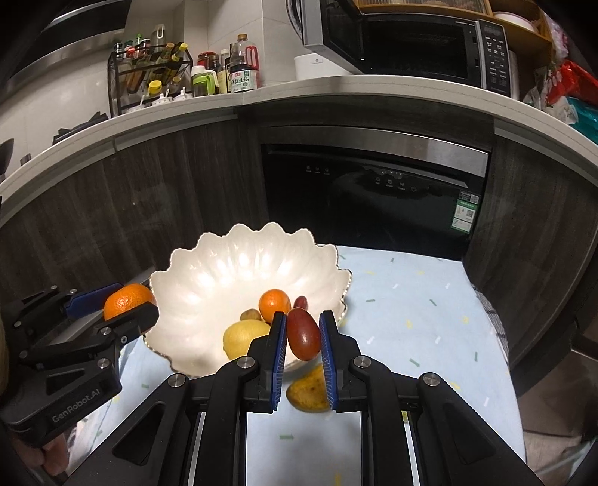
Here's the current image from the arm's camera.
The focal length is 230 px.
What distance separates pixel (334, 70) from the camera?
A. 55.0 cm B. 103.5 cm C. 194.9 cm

A

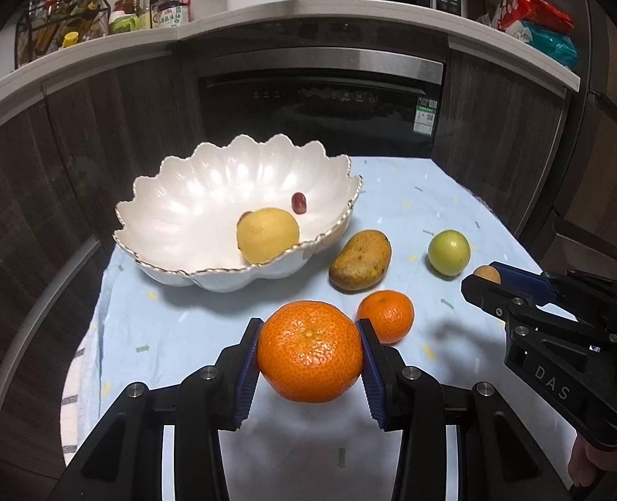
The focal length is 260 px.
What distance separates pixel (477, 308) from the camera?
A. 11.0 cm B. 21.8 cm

B

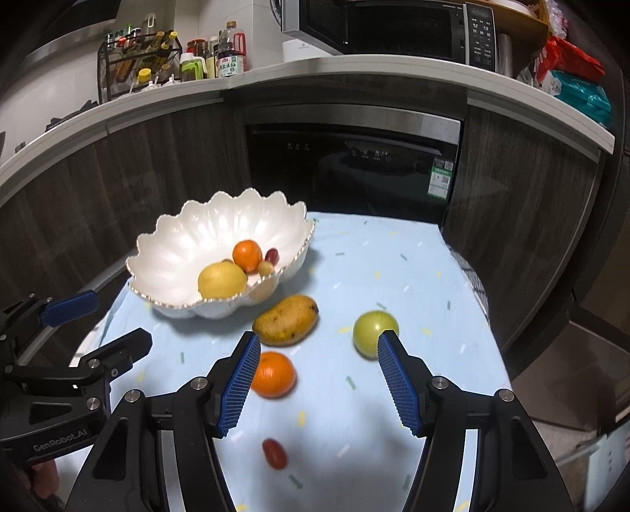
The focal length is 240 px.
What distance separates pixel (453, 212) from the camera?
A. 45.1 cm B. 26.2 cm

A

